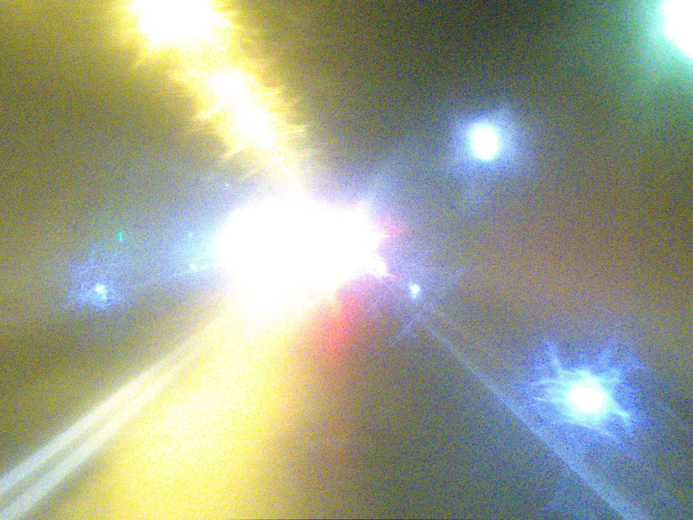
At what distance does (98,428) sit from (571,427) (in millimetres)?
3705

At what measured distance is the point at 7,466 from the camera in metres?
8.63

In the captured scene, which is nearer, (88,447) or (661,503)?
(661,503)

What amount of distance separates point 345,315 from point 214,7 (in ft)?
50.9

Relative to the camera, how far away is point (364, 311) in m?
37.3

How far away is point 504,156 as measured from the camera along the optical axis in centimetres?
2865

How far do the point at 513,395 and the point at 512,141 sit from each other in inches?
597

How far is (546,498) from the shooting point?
8.85 m

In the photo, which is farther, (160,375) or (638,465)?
(160,375)

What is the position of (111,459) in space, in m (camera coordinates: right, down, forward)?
(-1.57, 1.33, 9.95)

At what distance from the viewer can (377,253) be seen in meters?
37.4

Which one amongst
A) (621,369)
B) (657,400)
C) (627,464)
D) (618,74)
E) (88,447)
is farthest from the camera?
(618,74)

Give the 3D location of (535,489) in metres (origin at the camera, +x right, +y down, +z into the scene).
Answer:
(1.13, 1.37, 8.91)

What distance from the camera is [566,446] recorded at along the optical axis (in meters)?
10.7

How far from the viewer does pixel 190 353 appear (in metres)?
18.9

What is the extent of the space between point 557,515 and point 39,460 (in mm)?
3437

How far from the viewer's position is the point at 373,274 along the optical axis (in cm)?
3719

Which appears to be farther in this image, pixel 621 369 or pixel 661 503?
pixel 621 369

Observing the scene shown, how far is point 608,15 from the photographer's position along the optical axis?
55.1ft

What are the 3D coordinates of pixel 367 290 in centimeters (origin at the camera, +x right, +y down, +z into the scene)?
(54, 77, 3732)

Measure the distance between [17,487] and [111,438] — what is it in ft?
6.64

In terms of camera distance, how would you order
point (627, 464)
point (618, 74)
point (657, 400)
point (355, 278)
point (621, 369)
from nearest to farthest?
point (627, 464) < point (657, 400) < point (621, 369) < point (618, 74) < point (355, 278)

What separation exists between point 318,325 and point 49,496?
28660 mm
